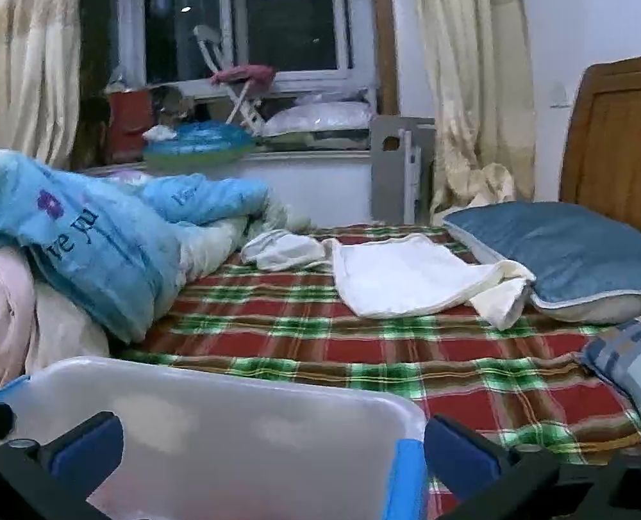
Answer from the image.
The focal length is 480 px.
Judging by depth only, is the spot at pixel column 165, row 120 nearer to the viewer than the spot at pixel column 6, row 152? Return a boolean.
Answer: false
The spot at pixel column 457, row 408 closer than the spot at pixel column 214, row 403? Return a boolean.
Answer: false
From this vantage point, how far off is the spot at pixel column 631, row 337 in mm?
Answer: The camera is separated from the spot at pixel column 631, row 337 by 529mm.
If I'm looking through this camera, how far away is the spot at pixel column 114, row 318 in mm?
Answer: The spot at pixel column 114, row 318 appears at a camera distance of 560mm.
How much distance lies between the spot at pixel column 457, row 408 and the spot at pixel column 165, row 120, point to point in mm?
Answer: The vector from the spot at pixel column 457, row 408 to the spot at pixel column 165, row 120 has a length of 2293mm.
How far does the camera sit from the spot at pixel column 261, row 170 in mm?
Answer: From where the picture was taken, the spot at pixel column 261, row 170 is about 2113mm away.
